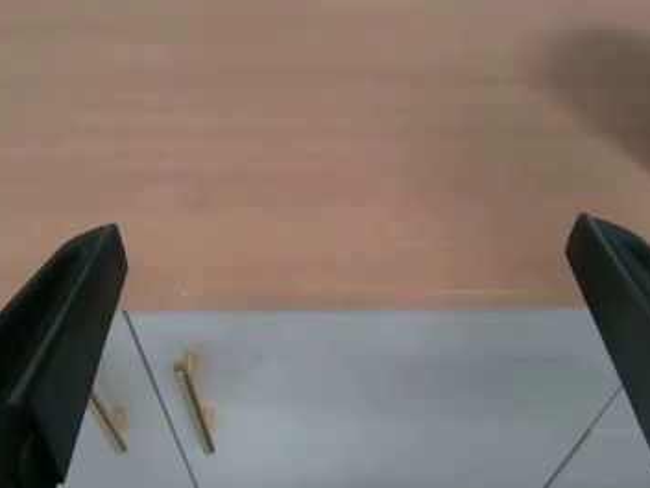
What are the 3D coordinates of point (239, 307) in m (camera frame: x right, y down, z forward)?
(-0.057, 0.043, 0.401)

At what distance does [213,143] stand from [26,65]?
0.23 metres

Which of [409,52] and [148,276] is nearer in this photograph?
[148,276]

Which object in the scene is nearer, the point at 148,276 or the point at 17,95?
the point at 148,276

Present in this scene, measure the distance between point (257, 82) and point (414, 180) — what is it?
0.19m

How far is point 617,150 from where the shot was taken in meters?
0.52

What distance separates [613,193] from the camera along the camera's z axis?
48.3cm

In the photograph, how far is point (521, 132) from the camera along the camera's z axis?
535 millimetres

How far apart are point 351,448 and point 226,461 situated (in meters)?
0.15

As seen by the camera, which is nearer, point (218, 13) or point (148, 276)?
point (148, 276)

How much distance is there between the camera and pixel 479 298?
1.341 ft

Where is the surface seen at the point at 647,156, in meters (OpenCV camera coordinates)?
(0.273, -0.074, 0.518)

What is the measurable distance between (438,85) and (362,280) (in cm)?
25.5

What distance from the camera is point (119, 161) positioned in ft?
1.61

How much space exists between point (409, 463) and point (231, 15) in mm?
547

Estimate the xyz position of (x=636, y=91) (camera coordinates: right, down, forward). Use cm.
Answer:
(29.7, -14.5, 58.4)

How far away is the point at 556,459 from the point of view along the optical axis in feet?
2.29

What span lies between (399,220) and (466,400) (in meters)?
0.21

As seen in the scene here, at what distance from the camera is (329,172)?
1.596 ft

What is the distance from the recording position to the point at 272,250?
427 mm

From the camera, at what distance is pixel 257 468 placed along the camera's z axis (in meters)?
0.71
